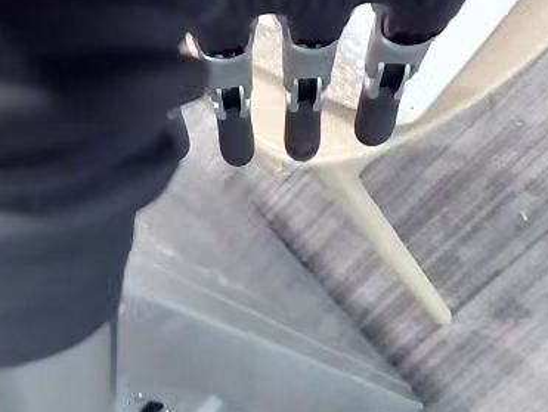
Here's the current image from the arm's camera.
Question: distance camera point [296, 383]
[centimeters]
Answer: 38.4

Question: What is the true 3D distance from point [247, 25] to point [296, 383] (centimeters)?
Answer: 32.6

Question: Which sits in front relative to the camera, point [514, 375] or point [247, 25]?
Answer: point [247, 25]

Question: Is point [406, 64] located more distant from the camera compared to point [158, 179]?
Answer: yes

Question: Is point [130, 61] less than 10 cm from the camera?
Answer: yes

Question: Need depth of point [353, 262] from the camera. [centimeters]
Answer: 77.5

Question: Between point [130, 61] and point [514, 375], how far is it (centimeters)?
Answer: 67.0

